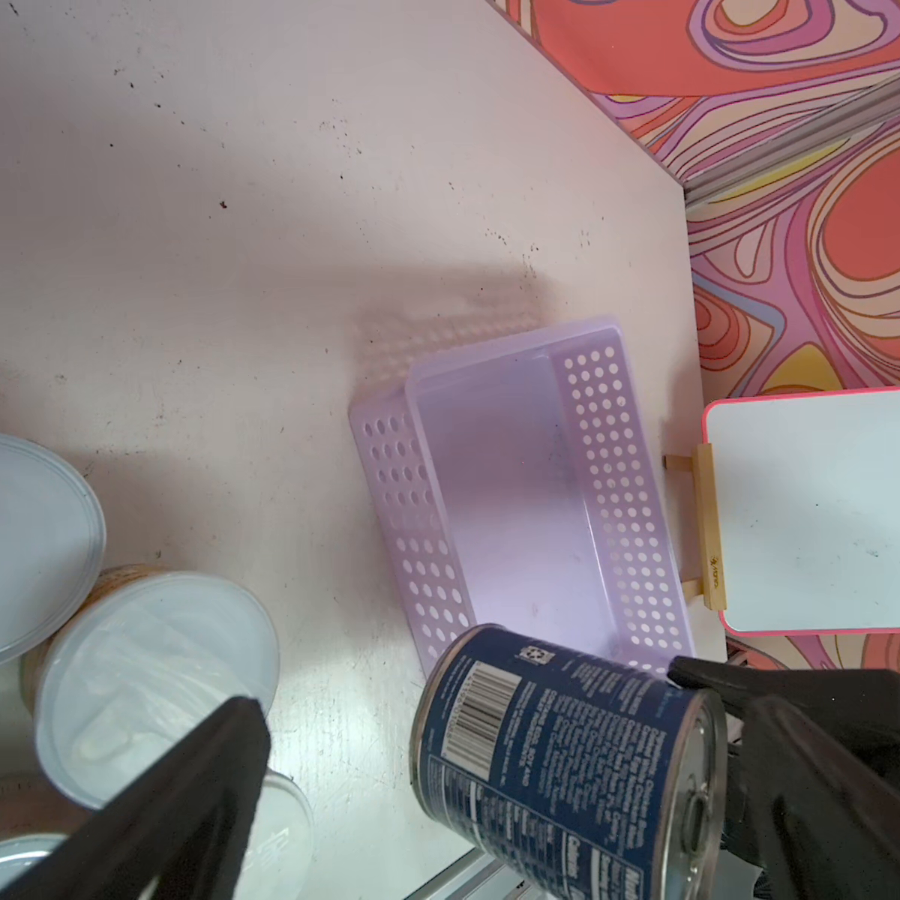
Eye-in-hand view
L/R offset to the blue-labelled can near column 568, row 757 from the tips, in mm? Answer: 24 mm right or so.
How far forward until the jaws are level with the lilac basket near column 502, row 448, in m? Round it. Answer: 0.33 m in the pointing direction.
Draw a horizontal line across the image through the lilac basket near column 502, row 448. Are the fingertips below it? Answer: Yes.
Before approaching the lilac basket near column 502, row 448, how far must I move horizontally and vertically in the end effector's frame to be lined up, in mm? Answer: Shift 2 mm right and 115 mm down.
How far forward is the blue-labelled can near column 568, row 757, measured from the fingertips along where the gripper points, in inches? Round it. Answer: Looks like 2 in.
